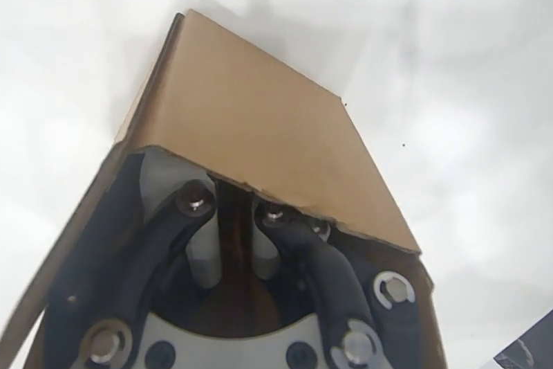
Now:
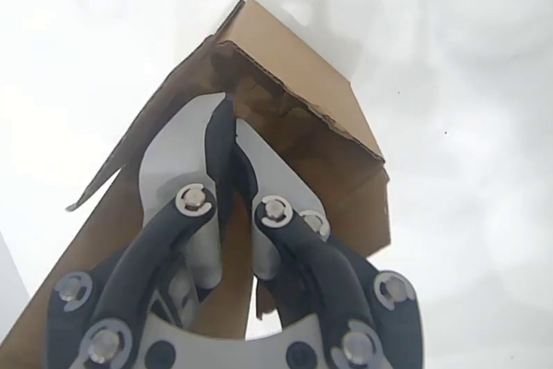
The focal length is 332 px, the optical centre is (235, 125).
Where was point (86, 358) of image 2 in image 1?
on the gripper
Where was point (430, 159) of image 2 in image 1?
[395, 165]
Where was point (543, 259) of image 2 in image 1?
[513, 247]
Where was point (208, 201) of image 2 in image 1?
moved
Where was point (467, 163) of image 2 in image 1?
[438, 165]
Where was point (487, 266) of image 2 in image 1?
[455, 260]
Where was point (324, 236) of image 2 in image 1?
on the gripper
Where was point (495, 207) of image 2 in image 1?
[467, 205]
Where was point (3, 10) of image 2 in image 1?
out of view
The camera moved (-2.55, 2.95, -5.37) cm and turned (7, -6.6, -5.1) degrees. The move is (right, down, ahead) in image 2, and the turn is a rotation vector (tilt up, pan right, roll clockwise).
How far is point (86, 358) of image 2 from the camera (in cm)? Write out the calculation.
Same point in image 1: it moves with the camera, so can't triangulate
Depth by eye: about 5.6 cm
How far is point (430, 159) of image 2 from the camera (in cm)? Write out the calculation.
Same point in image 1: (395, 165)
Lens distortion: small
With the camera's turn undone = (395, 165) rotated by (-7, 6.6, 5.1) degrees = (444, 228)
Disparity in y = 228 - 159 = 69 px
Pixels from centre = 228 - 125 = 103 px
Depth = (focal length * move down - pixels from centre * move ahead) / disparity = (332 * 2.95 - 103 * (-5.37)) / 69 = (979.4 - (-553.11)) / 69 = 1532.51 / 69 = 22.2 cm
